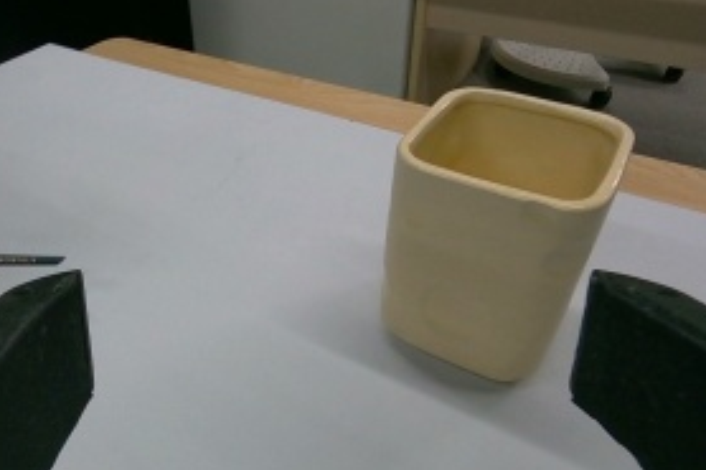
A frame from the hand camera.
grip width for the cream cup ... 7.9 cm
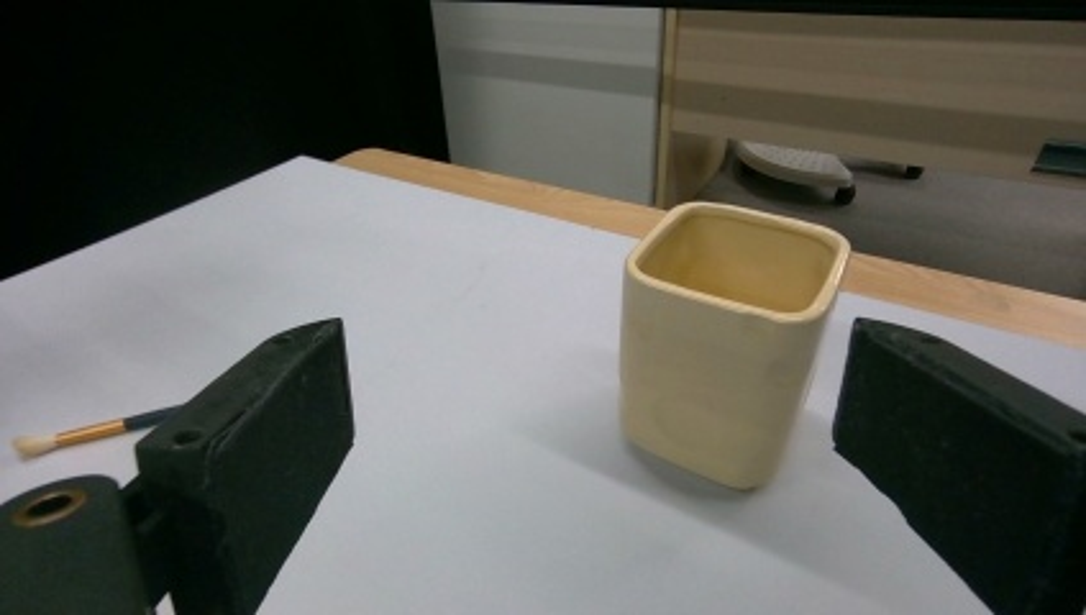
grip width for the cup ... 7.9 cm
